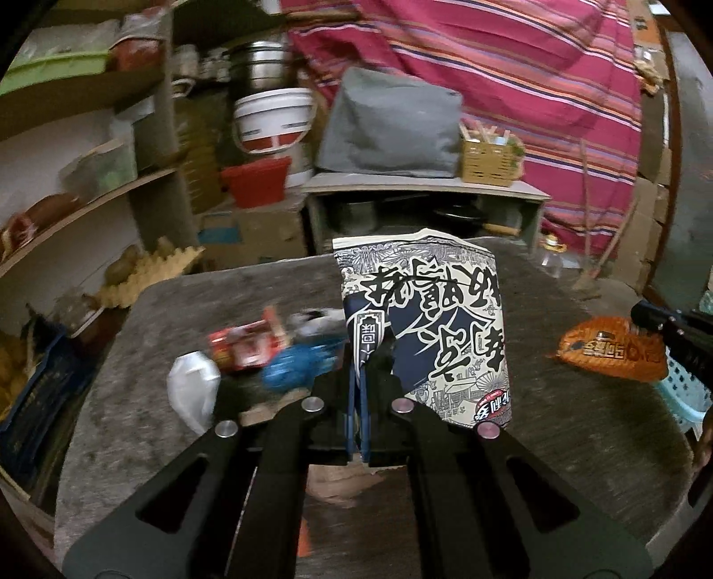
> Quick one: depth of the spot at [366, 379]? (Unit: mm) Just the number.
97
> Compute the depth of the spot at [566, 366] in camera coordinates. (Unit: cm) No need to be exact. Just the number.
23
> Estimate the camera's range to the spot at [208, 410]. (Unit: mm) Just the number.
158
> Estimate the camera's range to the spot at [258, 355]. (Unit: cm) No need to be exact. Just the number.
27
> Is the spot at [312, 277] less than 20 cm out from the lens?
No
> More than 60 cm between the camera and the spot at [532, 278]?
No
